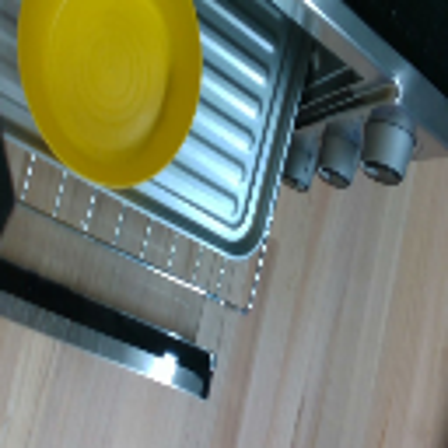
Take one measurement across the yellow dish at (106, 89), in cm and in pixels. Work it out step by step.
True size ~ 11.3 cm
Edges: (26, 94), (197, 94)
Size in pixels = 197 - 26 = 171 px
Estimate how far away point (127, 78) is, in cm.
32.6
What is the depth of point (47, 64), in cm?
30.6
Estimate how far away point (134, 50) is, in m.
0.327
